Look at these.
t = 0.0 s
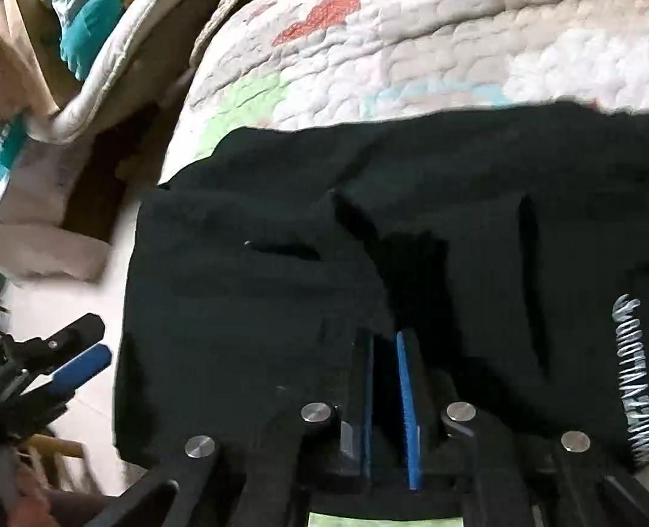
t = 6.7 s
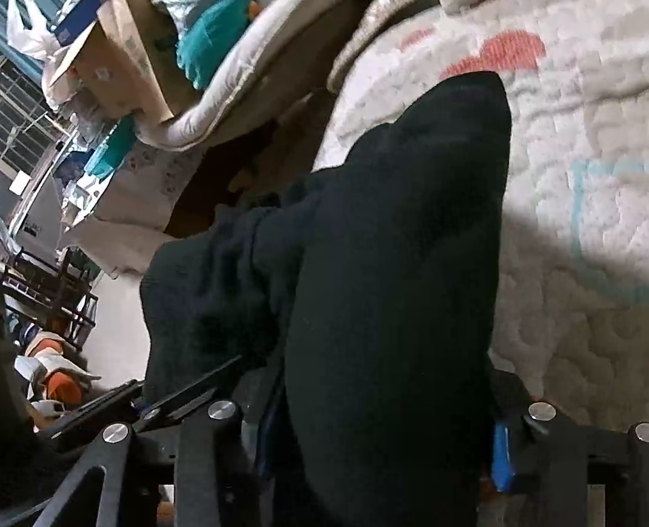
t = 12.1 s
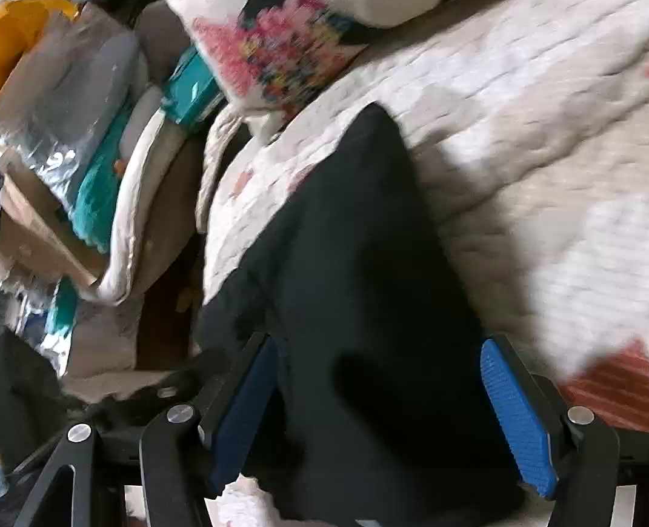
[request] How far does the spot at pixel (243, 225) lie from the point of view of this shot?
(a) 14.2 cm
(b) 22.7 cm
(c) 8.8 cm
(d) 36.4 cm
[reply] d
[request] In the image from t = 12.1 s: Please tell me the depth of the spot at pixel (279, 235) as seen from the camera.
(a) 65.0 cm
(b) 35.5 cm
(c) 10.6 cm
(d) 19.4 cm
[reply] d
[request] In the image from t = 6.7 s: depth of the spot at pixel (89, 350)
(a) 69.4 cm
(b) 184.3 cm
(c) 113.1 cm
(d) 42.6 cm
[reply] b
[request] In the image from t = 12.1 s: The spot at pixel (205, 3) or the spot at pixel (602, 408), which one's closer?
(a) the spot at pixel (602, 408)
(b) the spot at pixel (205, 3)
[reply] a
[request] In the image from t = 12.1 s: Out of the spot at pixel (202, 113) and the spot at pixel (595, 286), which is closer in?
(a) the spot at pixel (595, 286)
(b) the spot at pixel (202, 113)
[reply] a
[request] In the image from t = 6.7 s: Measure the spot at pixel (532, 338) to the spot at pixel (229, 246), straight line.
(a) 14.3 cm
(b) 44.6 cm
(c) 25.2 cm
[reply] a
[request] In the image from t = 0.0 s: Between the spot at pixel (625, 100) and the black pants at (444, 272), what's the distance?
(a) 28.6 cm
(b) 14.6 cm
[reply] b
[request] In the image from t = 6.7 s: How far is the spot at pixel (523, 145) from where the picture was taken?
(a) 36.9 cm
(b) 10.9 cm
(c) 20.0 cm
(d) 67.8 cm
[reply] c
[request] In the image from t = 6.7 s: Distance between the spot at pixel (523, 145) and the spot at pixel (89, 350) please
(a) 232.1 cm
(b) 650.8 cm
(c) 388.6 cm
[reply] a
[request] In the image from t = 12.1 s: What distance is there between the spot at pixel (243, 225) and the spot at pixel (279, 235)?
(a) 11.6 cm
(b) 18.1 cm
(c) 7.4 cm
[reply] b
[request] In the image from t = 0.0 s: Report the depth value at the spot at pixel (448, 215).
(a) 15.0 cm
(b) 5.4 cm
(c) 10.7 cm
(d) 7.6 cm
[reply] a
